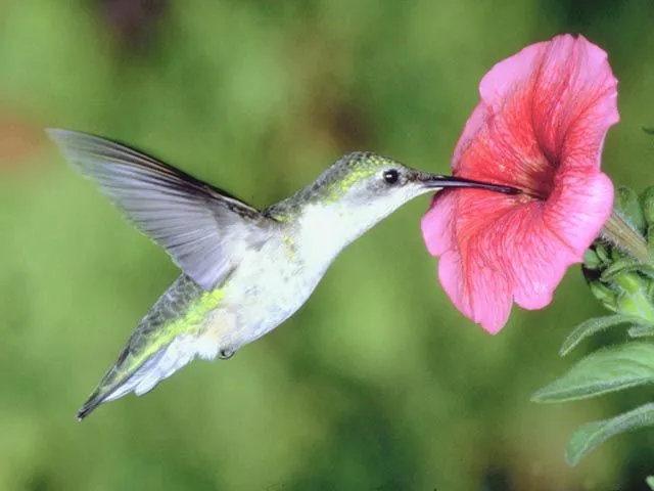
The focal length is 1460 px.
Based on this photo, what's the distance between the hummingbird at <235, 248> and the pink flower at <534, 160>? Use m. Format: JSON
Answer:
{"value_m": 0.059}
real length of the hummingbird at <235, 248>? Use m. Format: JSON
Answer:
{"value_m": 0.090}
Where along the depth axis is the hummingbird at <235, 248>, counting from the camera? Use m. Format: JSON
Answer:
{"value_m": 0.277}
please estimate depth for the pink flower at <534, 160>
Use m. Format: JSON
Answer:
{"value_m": 0.262}
